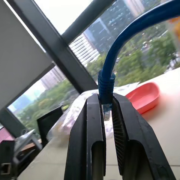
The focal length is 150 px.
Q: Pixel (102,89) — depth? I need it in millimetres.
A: 91 millimetres
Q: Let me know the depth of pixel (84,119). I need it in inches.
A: 2.9 inches
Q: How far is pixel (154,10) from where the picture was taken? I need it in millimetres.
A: 58 millimetres
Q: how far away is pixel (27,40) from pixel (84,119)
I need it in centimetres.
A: 121.0 centimetres
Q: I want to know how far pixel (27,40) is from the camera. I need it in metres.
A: 1.119 metres
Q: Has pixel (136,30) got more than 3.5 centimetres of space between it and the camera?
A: Yep
